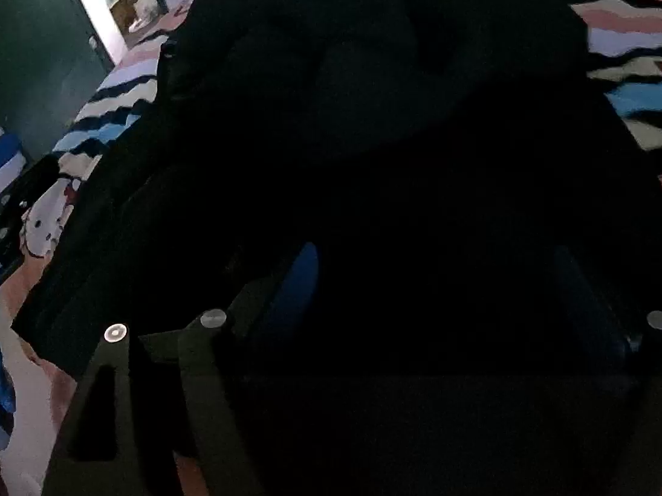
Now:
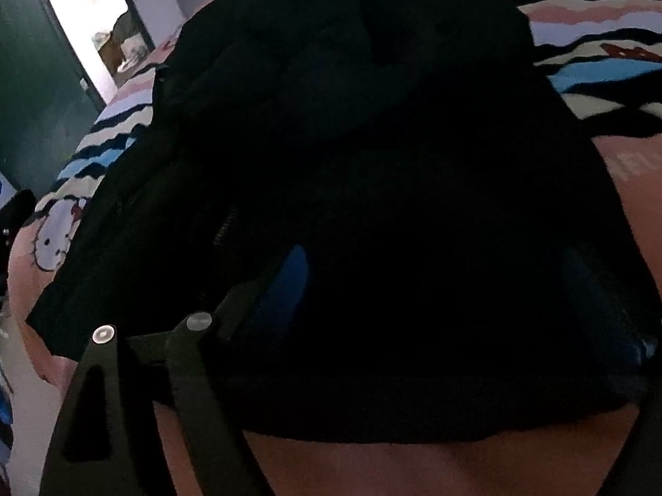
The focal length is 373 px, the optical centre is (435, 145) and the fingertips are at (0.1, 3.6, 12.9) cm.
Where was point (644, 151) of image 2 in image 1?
out of view
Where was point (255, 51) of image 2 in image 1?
[278, 43]
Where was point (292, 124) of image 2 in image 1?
[325, 131]
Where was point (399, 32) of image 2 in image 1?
[448, 30]
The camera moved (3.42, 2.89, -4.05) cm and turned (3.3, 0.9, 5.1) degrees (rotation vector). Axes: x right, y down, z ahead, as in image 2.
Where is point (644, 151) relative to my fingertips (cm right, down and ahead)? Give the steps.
In image 1: out of view, so can't triangulate
Estimated depth ≈ 26.0 cm
Right of the camera ≈ 16.4 cm
Down from the camera ≈ 0.5 cm
Offset = (right, down, depth) − fingertips = (16.4, 0.5, 26.0) − (0.1, 3.6, 12.9) = (16.3, -3.1, 13.1) cm
Would closing now pinch that exact spot? no
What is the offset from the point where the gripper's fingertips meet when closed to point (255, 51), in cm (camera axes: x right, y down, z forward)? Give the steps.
In image 1: (278, 43)
Lens distortion: too large to triangulate
Estimated depth ≈ 28.2 cm
Right of the camera ≈ -15.2 cm
Down from the camera ≈ -8.0 cm
Offset = (right, down, depth) − fingertips = (-15.2, -8.0, 28.2) − (0.1, 3.6, 12.9) = (-15.3, -11.6, 15.3) cm
Would closing now pinch that exact spot? no
